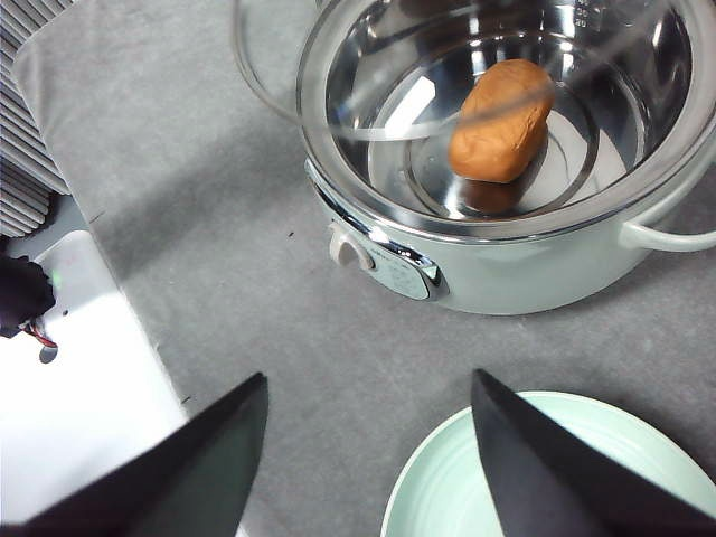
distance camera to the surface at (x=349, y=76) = 355 mm
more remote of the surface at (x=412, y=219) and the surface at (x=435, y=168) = the surface at (x=435, y=168)
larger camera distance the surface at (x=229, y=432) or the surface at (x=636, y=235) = the surface at (x=636, y=235)
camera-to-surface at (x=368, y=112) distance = 386 mm
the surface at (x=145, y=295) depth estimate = 449 mm
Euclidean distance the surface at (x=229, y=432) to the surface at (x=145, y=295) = 392 mm
